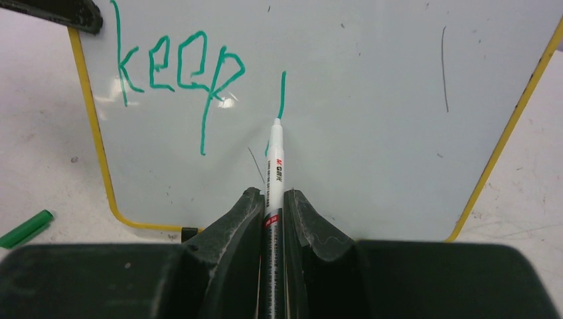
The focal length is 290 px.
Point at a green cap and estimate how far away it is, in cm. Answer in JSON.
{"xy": [34, 226], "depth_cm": 25.7}
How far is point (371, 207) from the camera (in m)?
0.235
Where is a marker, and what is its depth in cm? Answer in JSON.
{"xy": [272, 280], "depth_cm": 10.9}
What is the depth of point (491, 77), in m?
0.183
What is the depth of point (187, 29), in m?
0.175
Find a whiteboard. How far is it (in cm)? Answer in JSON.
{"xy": [392, 79], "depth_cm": 18.5}
